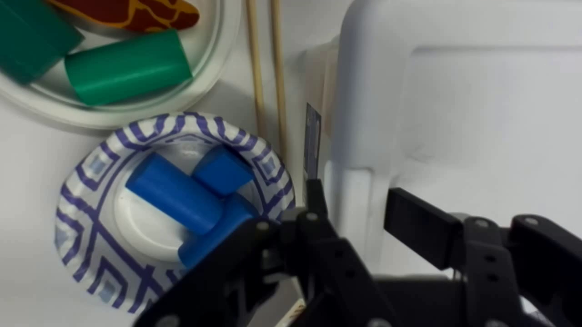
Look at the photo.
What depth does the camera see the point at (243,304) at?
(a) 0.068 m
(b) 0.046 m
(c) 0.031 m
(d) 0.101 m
d
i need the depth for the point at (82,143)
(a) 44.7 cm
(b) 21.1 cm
b
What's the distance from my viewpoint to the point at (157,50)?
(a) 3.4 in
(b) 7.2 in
b
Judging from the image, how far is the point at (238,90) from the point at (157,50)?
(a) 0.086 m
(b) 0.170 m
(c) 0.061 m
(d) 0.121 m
c
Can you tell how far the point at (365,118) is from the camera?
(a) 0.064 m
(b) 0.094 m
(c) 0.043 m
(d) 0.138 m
d
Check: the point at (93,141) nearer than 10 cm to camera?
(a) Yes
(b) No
b
